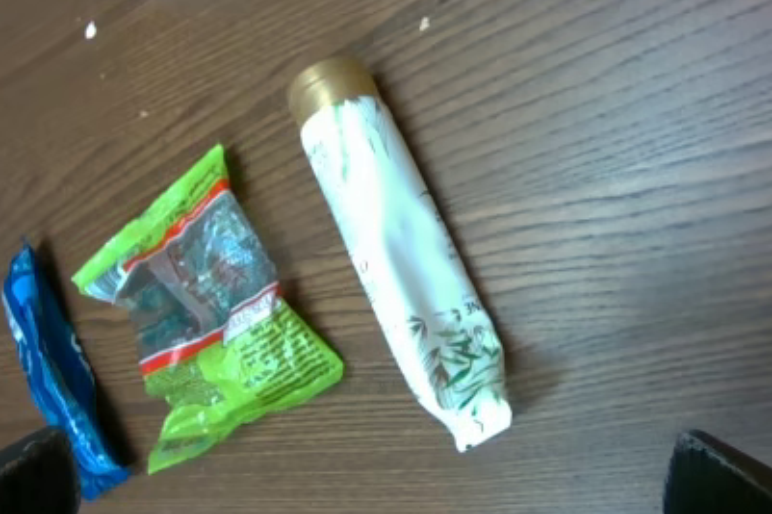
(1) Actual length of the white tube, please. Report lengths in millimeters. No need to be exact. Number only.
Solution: 199
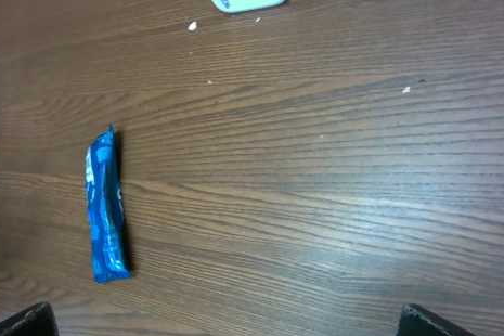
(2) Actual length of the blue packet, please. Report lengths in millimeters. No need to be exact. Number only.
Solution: 183
